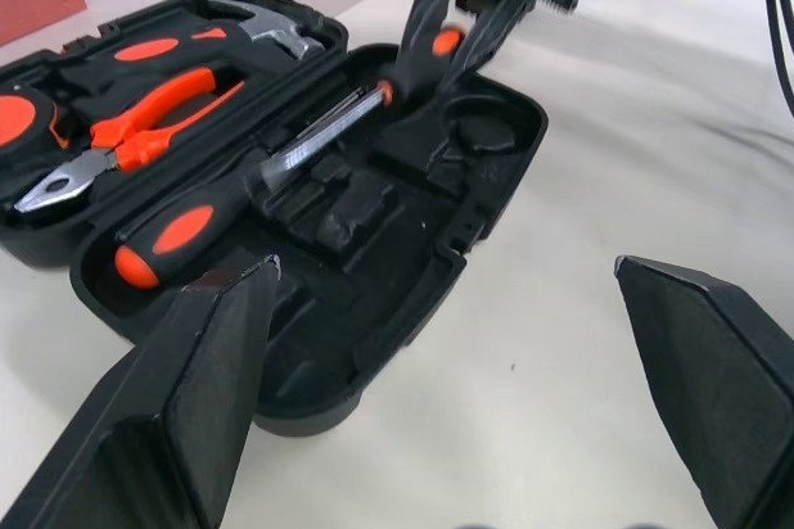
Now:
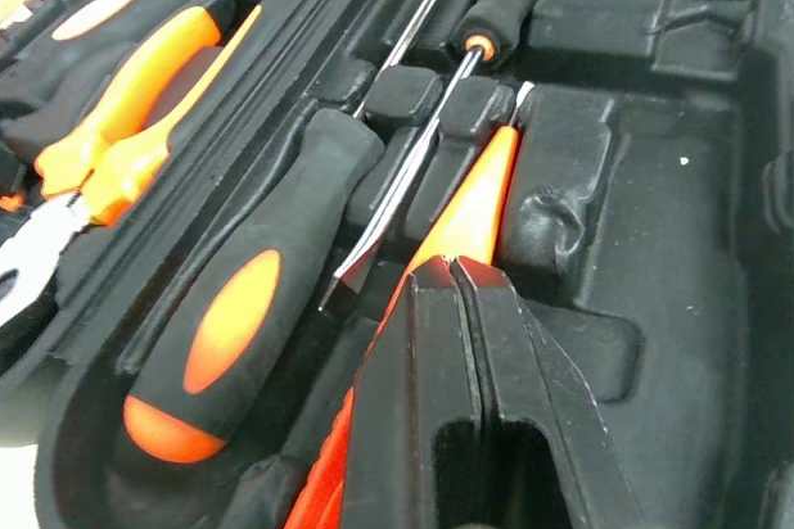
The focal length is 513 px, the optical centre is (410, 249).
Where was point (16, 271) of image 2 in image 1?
[67, 179]
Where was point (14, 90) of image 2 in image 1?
[81, 80]
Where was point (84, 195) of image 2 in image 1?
[115, 152]
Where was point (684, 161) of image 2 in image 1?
[423, 225]
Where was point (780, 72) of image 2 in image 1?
[468, 196]
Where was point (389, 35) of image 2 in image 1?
[309, 119]
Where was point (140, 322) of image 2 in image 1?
[134, 220]
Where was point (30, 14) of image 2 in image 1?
[100, 36]
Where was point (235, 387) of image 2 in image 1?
[173, 258]
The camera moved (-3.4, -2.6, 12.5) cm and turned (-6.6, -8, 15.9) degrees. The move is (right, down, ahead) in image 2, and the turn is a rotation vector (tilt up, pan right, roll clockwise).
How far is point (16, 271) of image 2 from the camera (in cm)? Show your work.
Same point in image 1: (67, 179)
Lens distortion: too large to triangulate
Depth by eye ≈ 12.5 cm
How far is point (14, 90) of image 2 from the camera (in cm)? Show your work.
Same point in image 1: (81, 80)
Lens distortion: too large to triangulate
Depth by eye ≈ 17.0 cm
